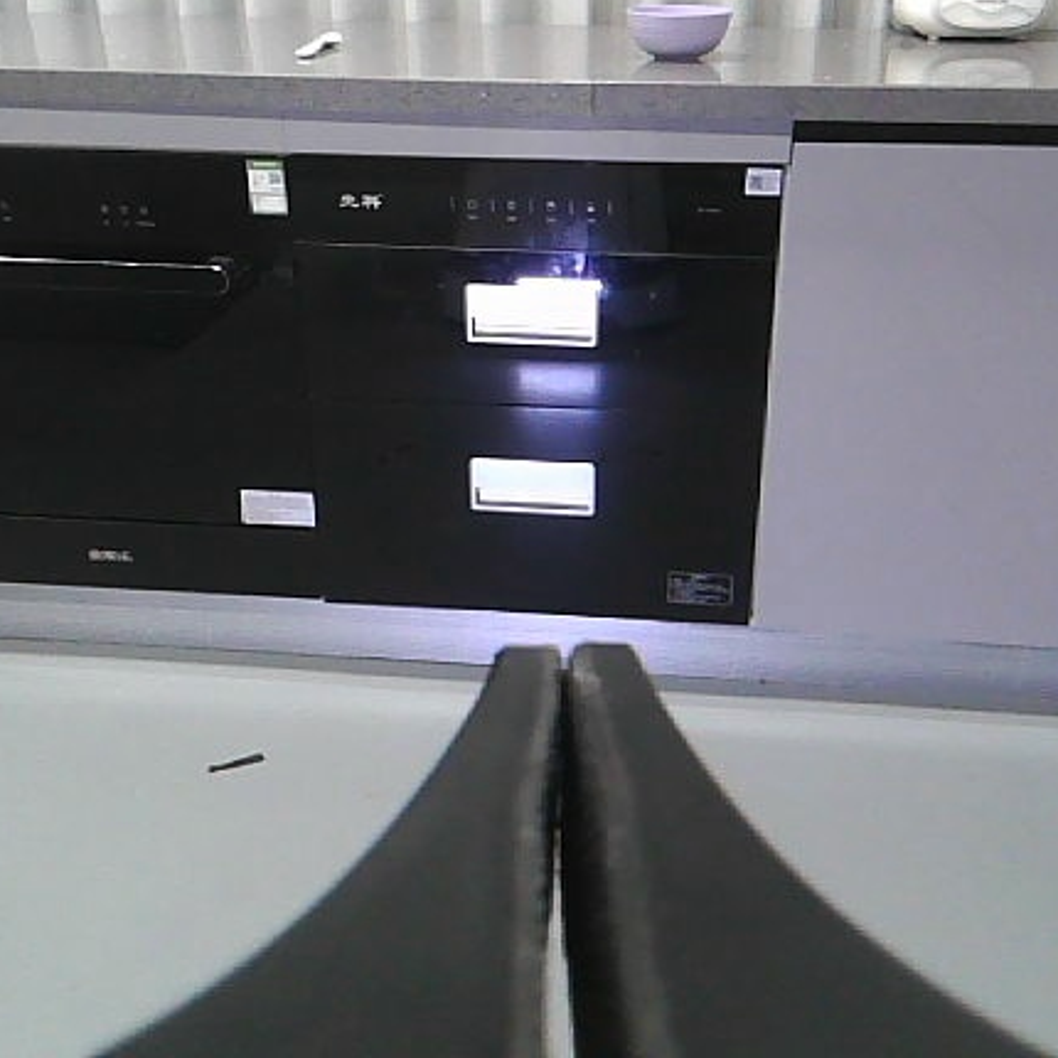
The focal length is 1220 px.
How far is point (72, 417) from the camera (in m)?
1.619
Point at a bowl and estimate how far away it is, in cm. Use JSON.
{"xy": [670, 30], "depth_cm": 148.4}
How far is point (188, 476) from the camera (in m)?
1.642
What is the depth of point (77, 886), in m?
1.365
